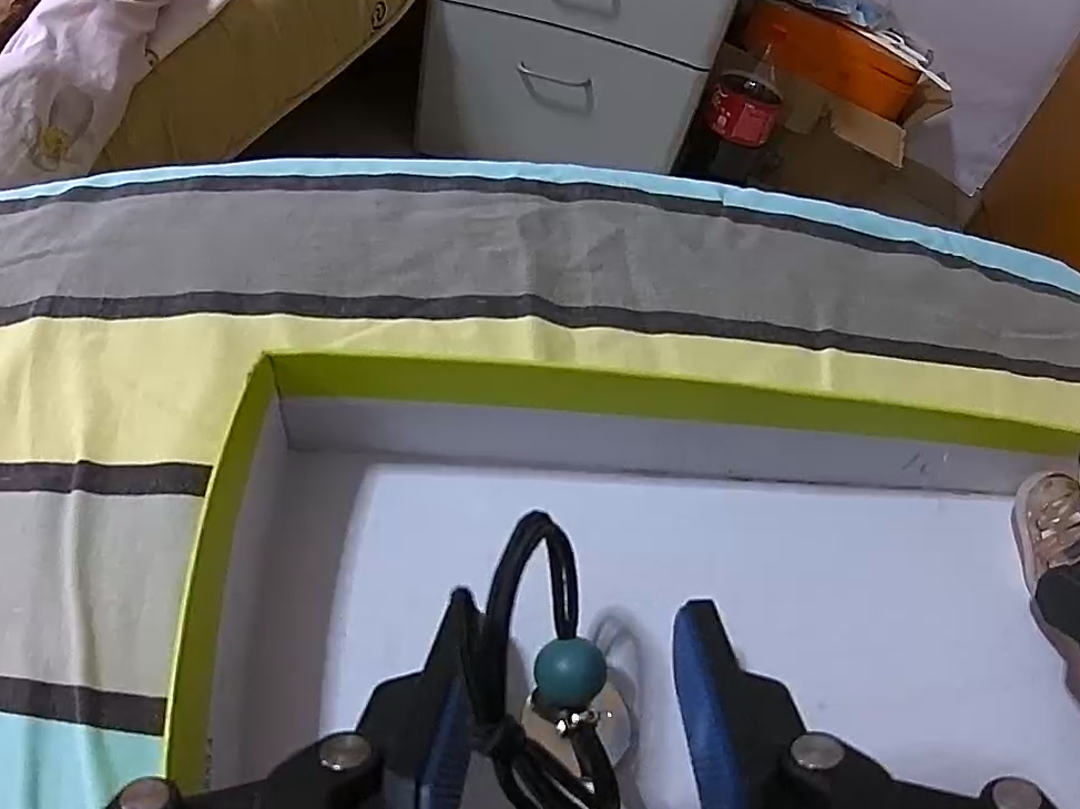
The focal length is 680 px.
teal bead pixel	(571, 671)
